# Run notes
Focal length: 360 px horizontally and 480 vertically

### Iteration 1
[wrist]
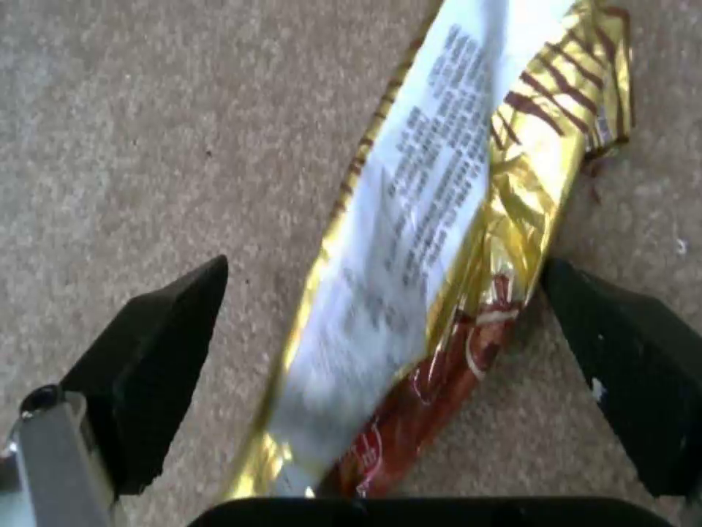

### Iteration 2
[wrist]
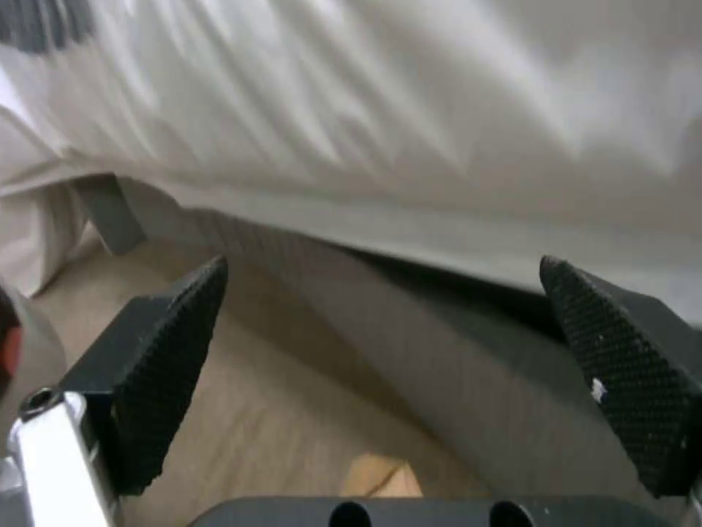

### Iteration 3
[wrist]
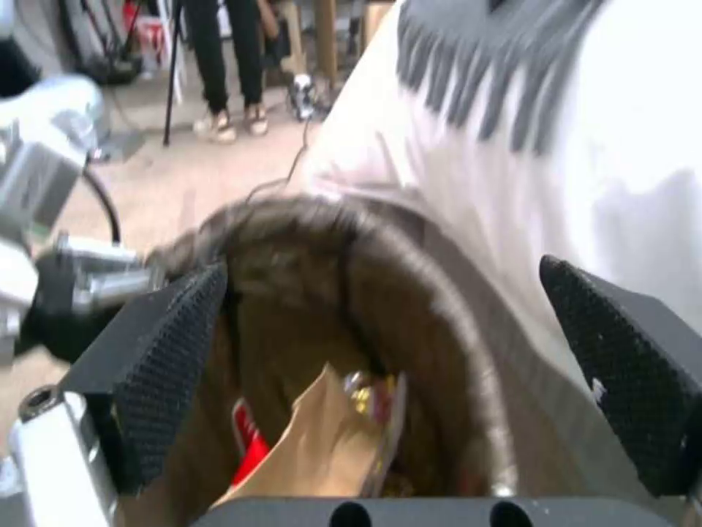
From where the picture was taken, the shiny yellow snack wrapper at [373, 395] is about 293 mm away.
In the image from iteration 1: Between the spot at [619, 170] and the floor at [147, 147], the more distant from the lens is the floor at [147, 147].
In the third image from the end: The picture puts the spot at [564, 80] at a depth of 113 mm.
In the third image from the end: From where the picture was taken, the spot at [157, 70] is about 175 mm away.
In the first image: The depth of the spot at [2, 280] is 166 mm.
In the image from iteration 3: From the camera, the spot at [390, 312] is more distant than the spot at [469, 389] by 59 mm.
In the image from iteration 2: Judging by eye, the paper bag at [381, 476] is 441 mm from the camera.
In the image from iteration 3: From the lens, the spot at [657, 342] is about 77 mm away.
